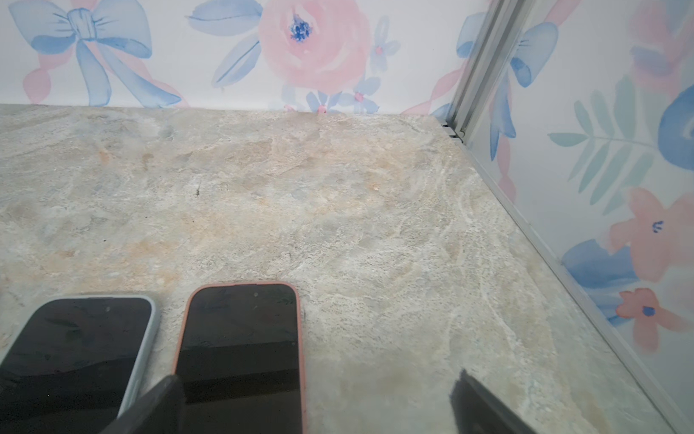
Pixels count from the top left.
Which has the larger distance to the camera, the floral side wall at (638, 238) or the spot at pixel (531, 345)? The floral side wall at (638, 238).
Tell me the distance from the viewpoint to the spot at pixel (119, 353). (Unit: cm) Roughly 15 centimetres.
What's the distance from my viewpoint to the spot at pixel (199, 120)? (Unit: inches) Roughly 14 inches.
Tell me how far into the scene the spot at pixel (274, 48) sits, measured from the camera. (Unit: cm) Roughly 37 centimetres.
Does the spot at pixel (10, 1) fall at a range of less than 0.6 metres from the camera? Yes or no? Yes.
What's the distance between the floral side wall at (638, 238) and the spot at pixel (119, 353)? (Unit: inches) Roughly 16 inches.
